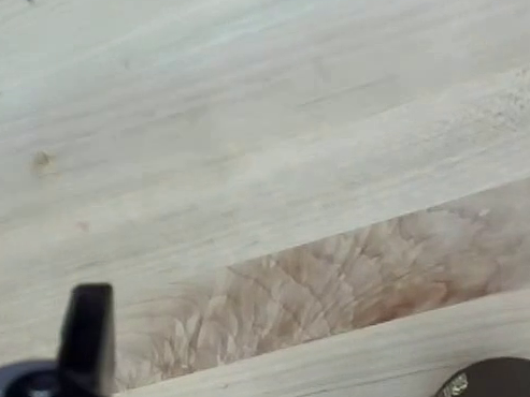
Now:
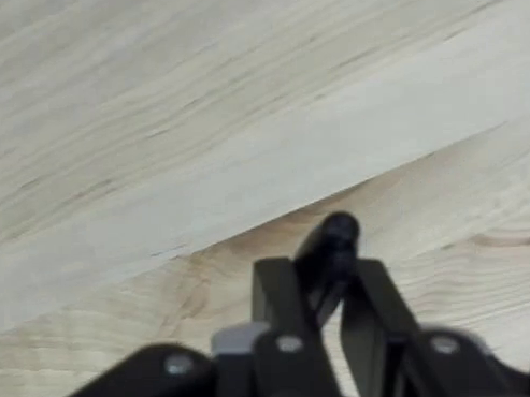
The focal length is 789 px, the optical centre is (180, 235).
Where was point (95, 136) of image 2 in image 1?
out of view
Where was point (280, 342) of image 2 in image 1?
on the gripper
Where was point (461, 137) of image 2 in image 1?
out of view
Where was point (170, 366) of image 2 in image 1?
on the gripper
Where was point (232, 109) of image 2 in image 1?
out of view
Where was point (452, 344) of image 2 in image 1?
on the gripper
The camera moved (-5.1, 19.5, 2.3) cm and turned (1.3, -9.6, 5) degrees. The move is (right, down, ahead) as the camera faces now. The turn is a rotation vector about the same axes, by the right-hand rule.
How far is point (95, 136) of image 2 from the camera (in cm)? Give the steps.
Match in image 1: out of view, so can't triangulate
Depth by eye ≈ 38.1 cm
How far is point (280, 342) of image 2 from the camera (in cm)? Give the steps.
Match in image 1: it moves with the camera, so can't triangulate
Depth by eye ≈ 12.8 cm
